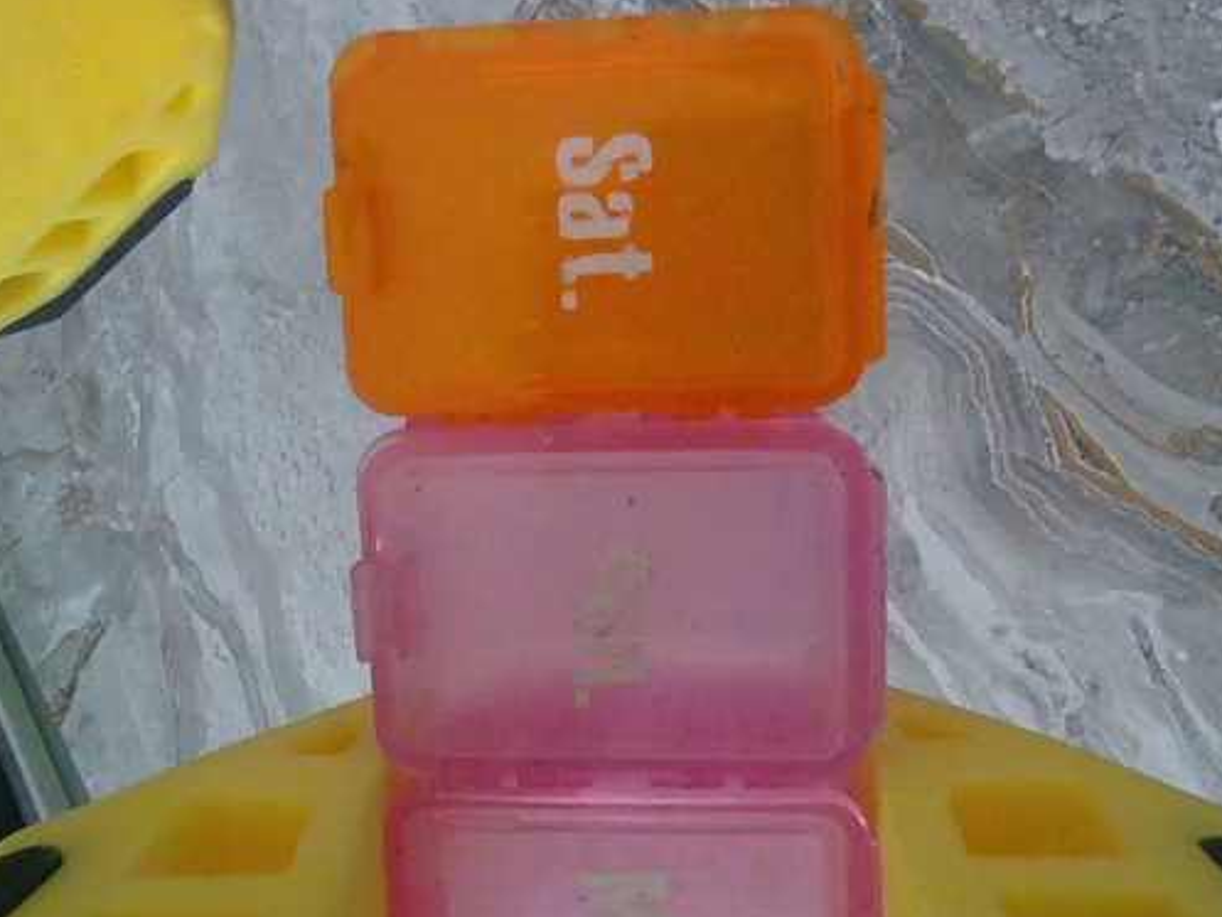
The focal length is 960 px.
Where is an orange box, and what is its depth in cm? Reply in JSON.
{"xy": [588, 215], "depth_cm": 6.8}
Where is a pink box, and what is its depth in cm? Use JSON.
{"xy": [603, 601], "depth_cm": 7.2}
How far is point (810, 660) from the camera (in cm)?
7.1
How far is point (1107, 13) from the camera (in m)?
0.18
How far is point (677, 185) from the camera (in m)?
0.07
